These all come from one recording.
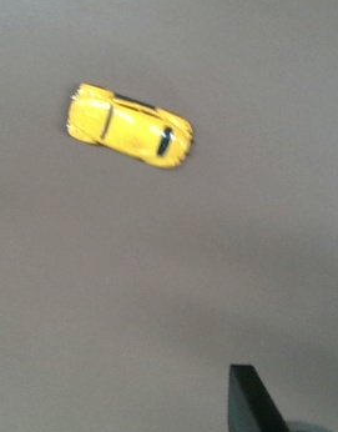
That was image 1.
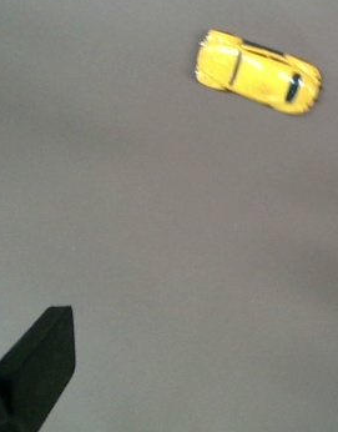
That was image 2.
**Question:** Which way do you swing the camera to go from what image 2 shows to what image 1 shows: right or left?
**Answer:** right

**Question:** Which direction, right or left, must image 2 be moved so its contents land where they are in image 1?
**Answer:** left

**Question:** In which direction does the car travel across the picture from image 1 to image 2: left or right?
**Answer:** right

